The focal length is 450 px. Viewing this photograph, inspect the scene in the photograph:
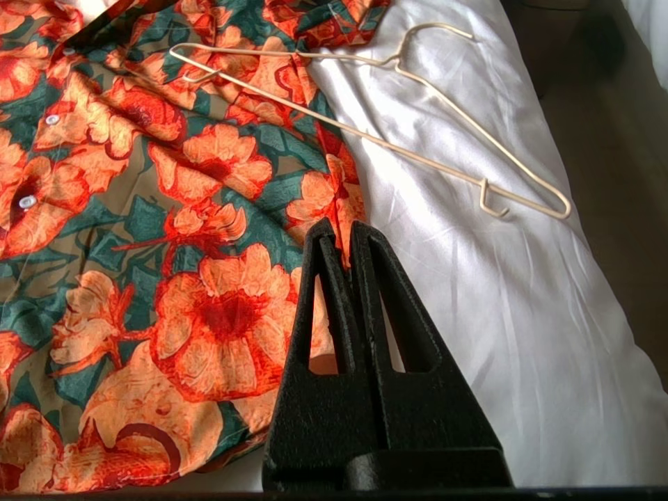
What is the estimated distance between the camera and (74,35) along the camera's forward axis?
45.3cm

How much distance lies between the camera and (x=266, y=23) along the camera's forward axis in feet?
1.60

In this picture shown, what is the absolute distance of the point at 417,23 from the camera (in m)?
0.51

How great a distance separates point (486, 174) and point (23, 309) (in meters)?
0.36

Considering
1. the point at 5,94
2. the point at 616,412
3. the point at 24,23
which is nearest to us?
the point at 616,412

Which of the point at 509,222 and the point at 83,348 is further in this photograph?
the point at 509,222

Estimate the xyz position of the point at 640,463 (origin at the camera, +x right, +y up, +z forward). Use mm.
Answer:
(188, -131, 280)

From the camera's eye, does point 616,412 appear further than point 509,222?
No

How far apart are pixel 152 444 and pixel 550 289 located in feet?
0.92

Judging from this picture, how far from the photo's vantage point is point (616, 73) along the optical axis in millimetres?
1159

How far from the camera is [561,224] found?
0.36 m

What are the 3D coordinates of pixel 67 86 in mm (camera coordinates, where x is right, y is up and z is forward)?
(-257, 159, 418)

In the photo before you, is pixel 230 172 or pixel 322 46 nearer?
pixel 230 172

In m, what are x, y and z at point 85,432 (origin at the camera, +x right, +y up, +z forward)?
(-0.145, -0.106, 0.251)

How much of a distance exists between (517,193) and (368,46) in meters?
0.24

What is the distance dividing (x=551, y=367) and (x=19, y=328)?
340 millimetres

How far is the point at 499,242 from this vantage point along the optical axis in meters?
0.34

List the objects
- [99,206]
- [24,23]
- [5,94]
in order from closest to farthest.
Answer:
[99,206], [5,94], [24,23]

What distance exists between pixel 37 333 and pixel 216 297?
0.11 meters

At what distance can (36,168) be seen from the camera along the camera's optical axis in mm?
363

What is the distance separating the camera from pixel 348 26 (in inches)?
18.37

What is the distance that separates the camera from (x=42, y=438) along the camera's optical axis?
9.90 inches

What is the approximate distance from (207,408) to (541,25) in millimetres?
1289
